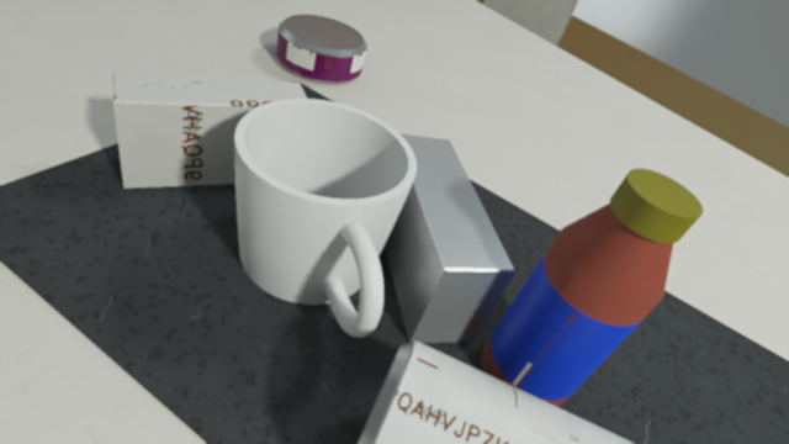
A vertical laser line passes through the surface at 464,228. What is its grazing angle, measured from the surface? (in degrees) About 90°
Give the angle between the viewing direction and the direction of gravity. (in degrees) About 51°
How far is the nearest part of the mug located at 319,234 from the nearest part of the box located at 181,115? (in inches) About 0.9 inches
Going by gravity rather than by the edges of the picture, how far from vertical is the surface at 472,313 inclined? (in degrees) About 0°
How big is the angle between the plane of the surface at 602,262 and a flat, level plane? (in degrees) About 66°
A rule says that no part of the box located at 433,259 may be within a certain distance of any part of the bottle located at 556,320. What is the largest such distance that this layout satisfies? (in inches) About 0.3 inches
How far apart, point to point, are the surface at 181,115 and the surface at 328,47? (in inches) About 7.9 inches
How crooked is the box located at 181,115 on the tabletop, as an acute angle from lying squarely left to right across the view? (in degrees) About 23°
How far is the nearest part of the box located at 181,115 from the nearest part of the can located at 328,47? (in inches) About 4.8 inches
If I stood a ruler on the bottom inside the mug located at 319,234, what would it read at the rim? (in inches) About 2.9 inches
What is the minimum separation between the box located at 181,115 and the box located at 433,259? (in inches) About 2.1 inches
